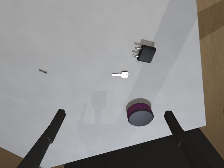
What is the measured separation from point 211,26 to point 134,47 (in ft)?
3.910

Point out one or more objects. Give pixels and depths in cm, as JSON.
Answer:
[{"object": "key", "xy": [122, 74], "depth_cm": 30.5}, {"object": "can", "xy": [139, 115], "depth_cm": 34.7}, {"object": "plug", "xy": [145, 53], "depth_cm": 25.6}, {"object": "bolt", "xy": [42, 71], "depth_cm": 29.8}]

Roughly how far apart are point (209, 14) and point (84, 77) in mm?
1251

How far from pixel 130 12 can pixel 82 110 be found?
1.048 ft

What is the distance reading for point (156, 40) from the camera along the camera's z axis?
0.259 m

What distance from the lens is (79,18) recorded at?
9.19 inches

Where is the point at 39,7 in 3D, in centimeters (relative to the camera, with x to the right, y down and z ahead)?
(-14.8, -15.6, 22.3)

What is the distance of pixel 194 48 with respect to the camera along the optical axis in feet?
0.887

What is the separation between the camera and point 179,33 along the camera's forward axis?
251 mm

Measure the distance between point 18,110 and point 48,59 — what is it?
0.248 m

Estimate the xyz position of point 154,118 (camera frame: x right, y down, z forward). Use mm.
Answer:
(161, 131, 410)

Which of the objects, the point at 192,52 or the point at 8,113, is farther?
the point at 8,113

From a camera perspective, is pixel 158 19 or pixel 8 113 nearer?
pixel 158 19

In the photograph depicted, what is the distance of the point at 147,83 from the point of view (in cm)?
32.5

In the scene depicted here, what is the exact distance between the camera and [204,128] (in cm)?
180.8

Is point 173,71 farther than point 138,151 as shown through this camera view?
No

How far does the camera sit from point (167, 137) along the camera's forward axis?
1.963ft

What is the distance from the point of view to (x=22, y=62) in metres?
0.287
